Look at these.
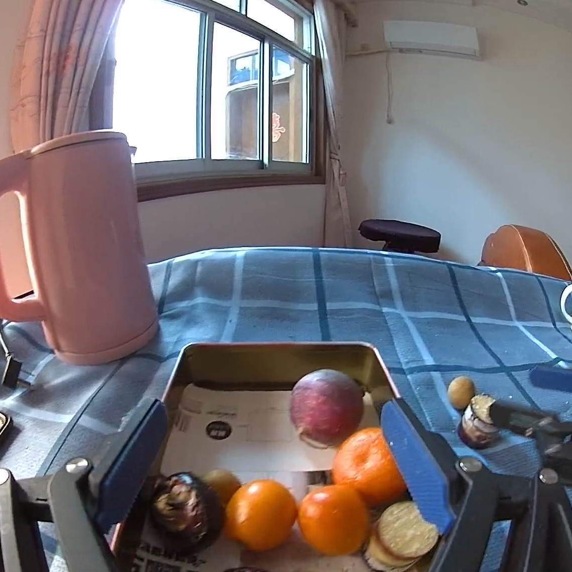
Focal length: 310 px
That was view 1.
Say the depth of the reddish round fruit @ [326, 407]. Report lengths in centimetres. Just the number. 17.9
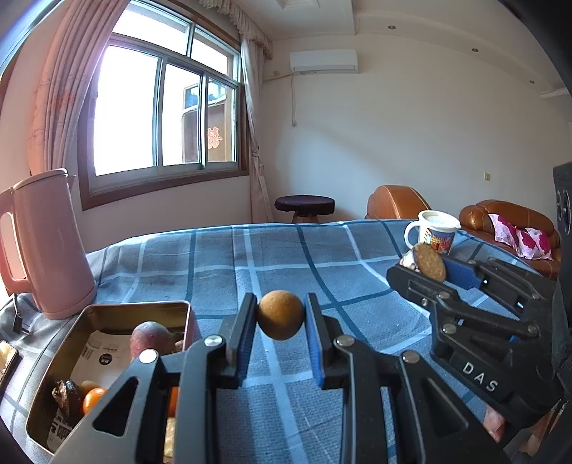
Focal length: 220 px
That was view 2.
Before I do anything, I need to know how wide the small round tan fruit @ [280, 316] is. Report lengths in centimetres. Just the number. 2.5
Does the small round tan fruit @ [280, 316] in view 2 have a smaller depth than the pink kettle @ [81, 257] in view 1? yep
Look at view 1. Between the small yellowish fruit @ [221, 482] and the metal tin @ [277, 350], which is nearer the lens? small yellowish fruit
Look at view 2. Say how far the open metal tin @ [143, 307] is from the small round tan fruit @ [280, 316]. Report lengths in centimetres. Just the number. 18.9
